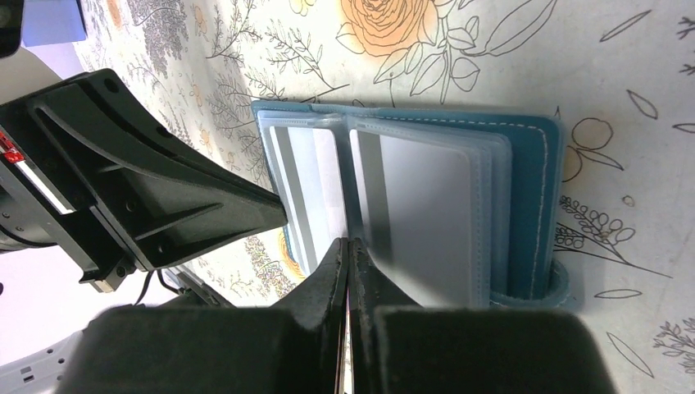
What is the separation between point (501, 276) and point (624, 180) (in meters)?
0.041

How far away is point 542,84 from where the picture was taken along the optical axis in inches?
3.53

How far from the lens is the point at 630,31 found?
7.4cm

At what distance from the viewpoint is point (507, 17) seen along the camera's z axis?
9.0cm

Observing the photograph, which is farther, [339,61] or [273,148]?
[273,148]

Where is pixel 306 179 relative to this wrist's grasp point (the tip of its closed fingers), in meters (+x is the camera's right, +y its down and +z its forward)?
(-0.020, -0.028, 0.016)

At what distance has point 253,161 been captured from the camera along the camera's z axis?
233mm

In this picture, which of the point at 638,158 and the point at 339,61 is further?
the point at 339,61

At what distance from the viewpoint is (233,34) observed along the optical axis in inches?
7.67

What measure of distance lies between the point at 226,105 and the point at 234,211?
0.271 ft

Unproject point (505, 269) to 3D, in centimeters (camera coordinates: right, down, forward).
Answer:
(4.6, 2.0, 10.5)

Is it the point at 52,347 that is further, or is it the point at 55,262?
the point at 55,262

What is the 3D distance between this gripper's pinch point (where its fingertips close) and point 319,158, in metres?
0.038

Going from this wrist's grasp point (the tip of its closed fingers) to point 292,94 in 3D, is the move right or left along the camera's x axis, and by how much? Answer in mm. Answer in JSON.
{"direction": "left", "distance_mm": 28}

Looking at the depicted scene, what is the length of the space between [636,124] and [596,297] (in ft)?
0.160

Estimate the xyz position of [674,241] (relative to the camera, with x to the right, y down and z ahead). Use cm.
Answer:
(7.4, 0.9, 8.1)

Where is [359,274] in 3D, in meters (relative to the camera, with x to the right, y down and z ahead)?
(0.002, 0.021, 0.099)

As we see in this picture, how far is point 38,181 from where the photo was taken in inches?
6.12

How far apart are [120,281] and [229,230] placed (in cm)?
6.2

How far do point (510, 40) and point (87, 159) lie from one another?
0.597ft

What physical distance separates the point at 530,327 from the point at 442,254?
0.271 ft

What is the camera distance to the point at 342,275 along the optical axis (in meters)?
0.100

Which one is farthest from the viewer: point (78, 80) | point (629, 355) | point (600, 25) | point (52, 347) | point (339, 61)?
point (52, 347)

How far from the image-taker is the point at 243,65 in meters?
0.199

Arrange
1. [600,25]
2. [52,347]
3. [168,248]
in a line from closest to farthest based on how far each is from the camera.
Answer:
[600,25] → [168,248] → [52,347]

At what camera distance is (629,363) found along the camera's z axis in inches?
3.85

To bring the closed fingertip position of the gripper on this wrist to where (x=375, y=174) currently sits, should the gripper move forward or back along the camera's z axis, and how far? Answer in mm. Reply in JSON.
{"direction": "back", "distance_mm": 22}
